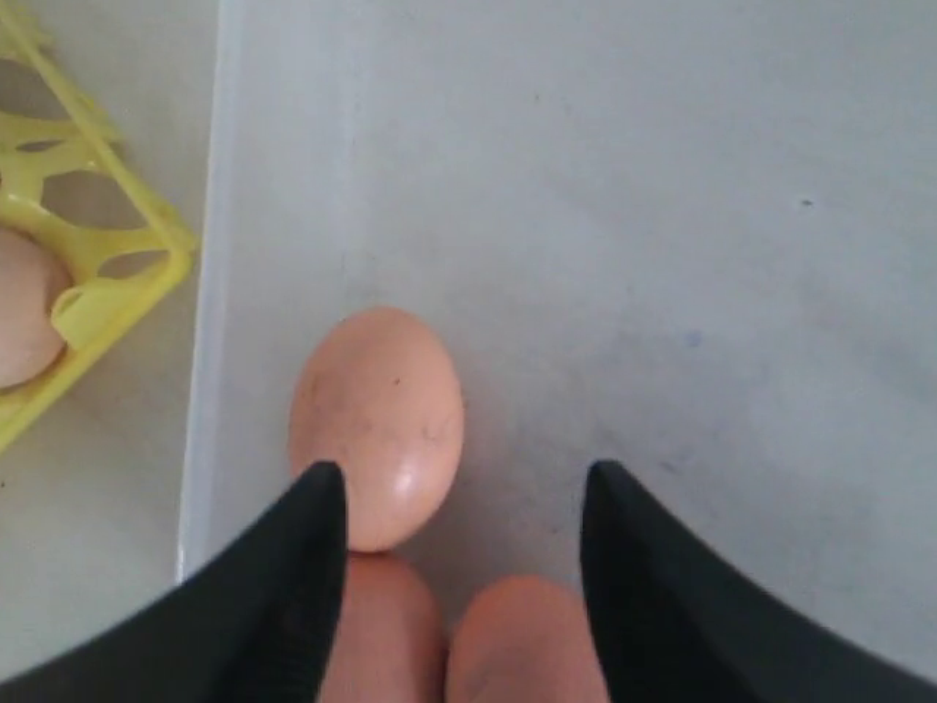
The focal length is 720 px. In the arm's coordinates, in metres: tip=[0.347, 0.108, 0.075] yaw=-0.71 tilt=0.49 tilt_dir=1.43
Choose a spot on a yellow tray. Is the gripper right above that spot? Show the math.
Yellow tray: at (106, 300)
Spot straight below the gripper: (540, 453)
Error right in the picture ≈ -0.114 m
Error up in the picture ≈ 0.039 m
Picture right, in the arm's axes = (cos(yaw), sin(yaw)) = (cos(-0.71), sin(-0.71)) = (0.758, -0.652)
Picture up, in the arm's axes = (-sin(yaw), cos(yaw)) = (0.652, 0.758)
Move = error right · picture right + error up · picture up = -0.114 · (0.758, -0.652) + 0.039 · (0.652, 0.758) = (-0.061, 0.104) m
Goal = tip + move = (0.347, 0.108) + (-0.061, 0.104) = (0.286, 0.212) m
Distance to move = √((-0.061)² + 0.104²) = 0.121 m
Lined up (within 0.02 m)? 0.121 ≥ 0.02, so no
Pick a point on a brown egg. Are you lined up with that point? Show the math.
Brown egg: at (378, 410)
Spot straight below the gripper: (540, 453)
Error right in the picture ≈ -0.028 m
Error up in the picture ≈ 0.013 m
Picture right, in the arm's axes = (cos(yaw), sin(yaw)) = (cos(-0.71), sin(-0.71)) = (0.758, -0.652)
Picture up, in the arm's axes = (-sin(yaw), cos(yaw)) = (0.652, 0.758)
Move = error right · picture right + error up · picture up = -0.028 · (0.758, -0.652) + 0.013 · (0.652, 0.758) = (-0.013, 0.028) m
Goal = tip + move = (0.347, 0.108) + (-0.013, 0.028) = (0.334, 0.136) m
Distance to move = √((-0.013)² + 0.028²) = 0.031 m
Lined up (within 0.02 m)? 0.031 ≥ 0.02, so no
